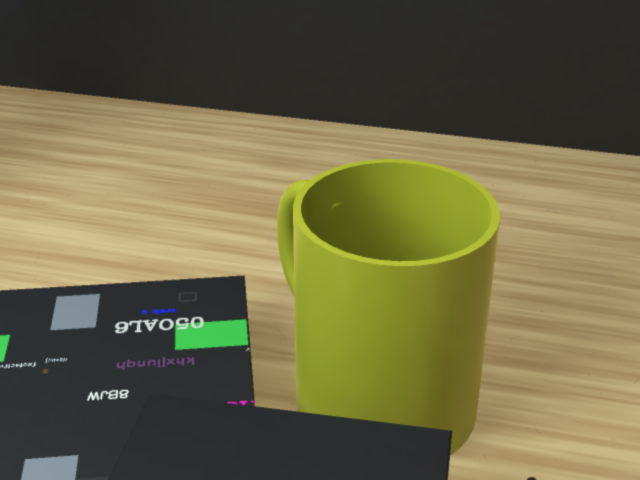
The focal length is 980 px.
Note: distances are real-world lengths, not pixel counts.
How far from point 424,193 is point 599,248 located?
0.547 ft

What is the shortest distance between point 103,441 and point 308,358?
84 mm

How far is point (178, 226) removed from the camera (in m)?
0.551

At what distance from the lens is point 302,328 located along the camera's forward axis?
1.261ft

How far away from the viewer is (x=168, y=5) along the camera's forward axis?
646 millimetres

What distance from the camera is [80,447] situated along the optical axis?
1.206ft

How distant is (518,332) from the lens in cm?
47.1

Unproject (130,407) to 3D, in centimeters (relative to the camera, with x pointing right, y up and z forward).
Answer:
(-7.5, -6.6, 38.6)

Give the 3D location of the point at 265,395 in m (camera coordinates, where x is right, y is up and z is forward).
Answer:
(-0.024, -0.069, 0.433)

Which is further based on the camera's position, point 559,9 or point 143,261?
point 559,9

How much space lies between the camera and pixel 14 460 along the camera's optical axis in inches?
14.25

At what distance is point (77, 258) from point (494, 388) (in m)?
0.232

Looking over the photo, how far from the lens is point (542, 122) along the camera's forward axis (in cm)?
62.6

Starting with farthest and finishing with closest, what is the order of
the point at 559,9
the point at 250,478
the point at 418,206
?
the point at 559,9, the point at 418,206, the point at 250,478

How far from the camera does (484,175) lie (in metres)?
0.600

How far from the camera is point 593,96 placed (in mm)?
608

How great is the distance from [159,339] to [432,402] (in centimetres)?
12.2

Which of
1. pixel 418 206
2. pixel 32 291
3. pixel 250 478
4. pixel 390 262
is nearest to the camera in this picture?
pixel 250 478

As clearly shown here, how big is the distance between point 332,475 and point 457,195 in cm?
14.8

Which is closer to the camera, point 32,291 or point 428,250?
point 428,250

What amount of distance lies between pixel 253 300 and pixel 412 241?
4.15 inches

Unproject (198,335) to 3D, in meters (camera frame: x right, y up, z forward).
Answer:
(-0.053, -0.041, 0.424)

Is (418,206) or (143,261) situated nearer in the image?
(418,206)
